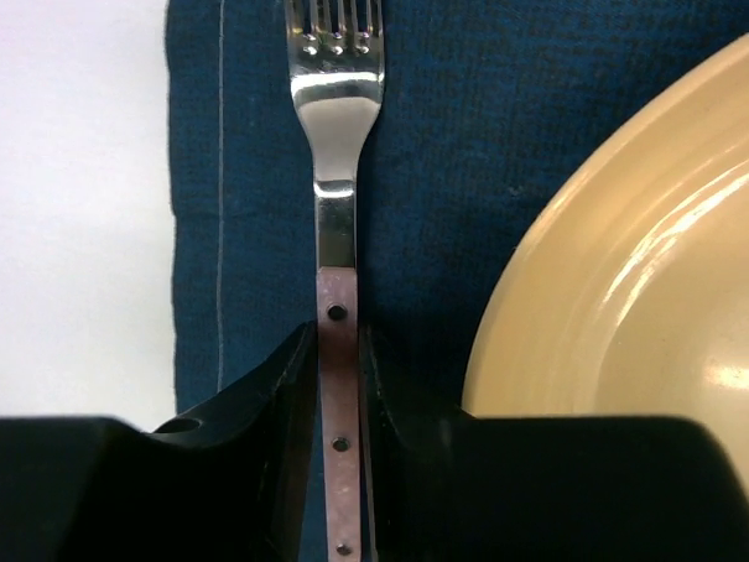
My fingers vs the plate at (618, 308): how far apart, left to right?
2.7 in to the right
